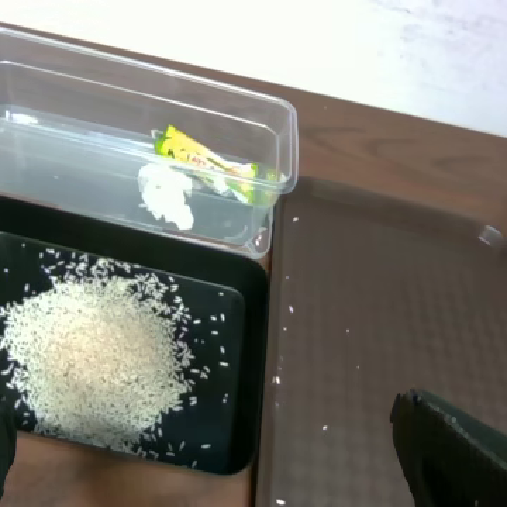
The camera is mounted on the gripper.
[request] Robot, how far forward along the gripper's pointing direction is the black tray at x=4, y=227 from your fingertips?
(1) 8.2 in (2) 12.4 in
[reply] 2
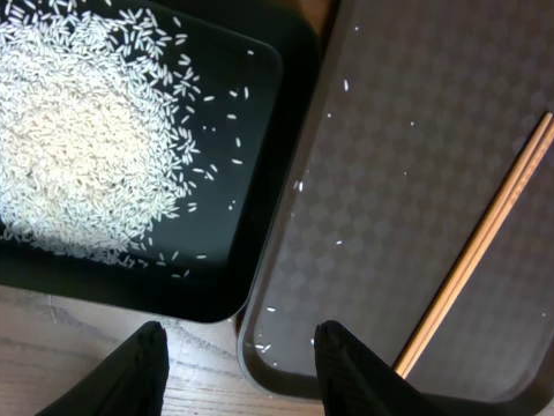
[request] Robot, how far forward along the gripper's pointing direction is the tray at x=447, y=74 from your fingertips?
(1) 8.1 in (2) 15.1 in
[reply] 1
